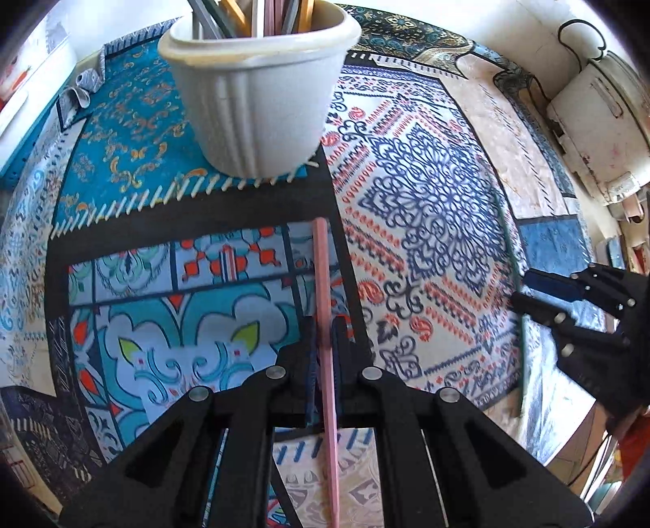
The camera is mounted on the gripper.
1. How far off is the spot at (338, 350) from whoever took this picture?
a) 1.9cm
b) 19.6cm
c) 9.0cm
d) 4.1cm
c) 9.0cm
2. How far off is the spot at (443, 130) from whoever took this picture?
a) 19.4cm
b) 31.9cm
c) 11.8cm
a) 19.4cm
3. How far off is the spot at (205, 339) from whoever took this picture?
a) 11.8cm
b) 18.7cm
a) 11.8cm
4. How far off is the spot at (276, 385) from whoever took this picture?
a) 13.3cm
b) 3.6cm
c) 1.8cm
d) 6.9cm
d) 6.9cm
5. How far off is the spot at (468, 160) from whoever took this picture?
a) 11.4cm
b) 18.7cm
b) 18.7cm
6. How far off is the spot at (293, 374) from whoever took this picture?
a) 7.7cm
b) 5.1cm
a) 7.7cm
